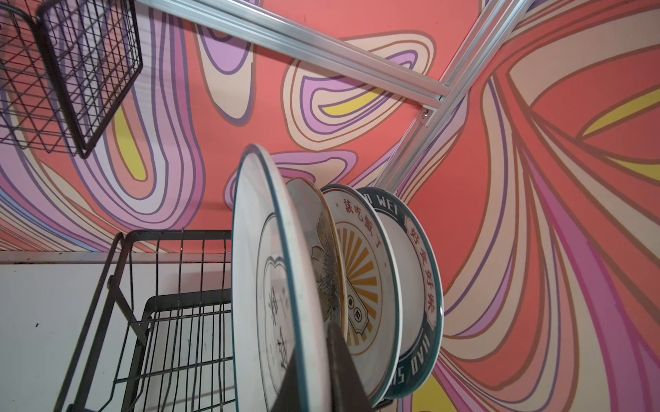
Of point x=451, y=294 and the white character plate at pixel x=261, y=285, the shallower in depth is the white character plate at pixel x=261, y=285.
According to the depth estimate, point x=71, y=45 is 10.5in from the camera.
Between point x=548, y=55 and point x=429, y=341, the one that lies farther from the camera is point x=548, y=55.
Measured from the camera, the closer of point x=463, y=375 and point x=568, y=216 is point x=568, y=216.
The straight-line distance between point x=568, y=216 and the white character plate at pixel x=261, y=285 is 12.5in.
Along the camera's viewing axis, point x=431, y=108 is 14.9in out.
